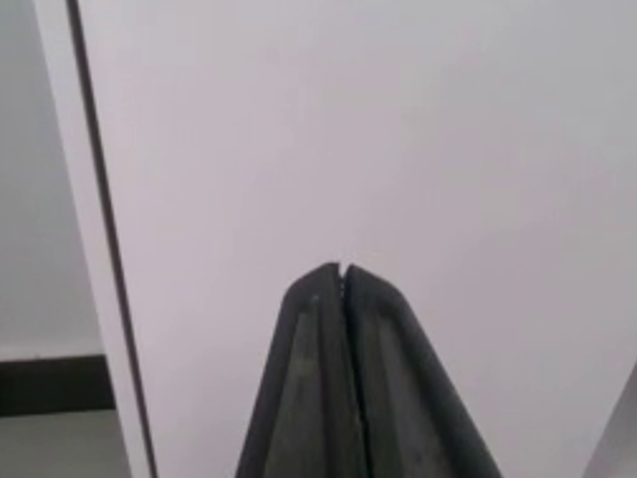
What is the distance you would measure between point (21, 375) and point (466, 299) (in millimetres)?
488

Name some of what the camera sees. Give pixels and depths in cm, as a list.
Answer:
- dark skirting board (39, 388): 71.7 cm

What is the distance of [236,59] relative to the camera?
263 mm

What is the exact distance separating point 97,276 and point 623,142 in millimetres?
198

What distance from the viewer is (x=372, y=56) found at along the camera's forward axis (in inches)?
10.66

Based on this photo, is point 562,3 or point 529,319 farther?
point 529,319

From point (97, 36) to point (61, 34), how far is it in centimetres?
1.0

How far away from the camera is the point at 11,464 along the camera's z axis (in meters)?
0.69

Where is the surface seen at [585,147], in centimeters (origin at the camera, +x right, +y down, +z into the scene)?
(9.5, -3.2, 31.0)

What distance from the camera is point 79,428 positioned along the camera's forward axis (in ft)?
2.35

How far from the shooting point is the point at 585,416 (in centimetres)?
42.2

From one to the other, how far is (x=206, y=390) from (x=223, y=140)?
0.13 m

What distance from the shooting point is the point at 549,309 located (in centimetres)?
36.5

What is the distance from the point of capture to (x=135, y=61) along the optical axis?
10.13 inches

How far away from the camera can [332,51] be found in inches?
10.51

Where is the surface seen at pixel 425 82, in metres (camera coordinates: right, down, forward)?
(0.034, -0.050, 0.281)

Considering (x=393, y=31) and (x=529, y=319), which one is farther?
(x=529, y=319)

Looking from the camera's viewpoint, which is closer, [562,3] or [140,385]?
[562,3]
